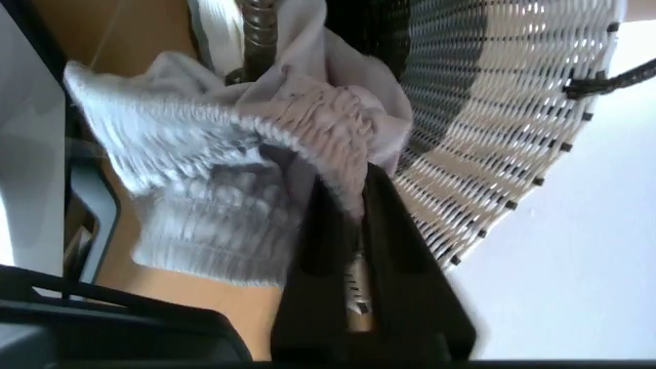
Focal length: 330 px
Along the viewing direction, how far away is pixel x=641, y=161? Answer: around 23.9 inches
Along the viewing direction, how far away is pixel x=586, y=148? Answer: around 26.9 inches
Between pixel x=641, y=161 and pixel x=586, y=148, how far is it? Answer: around 3.6 inches
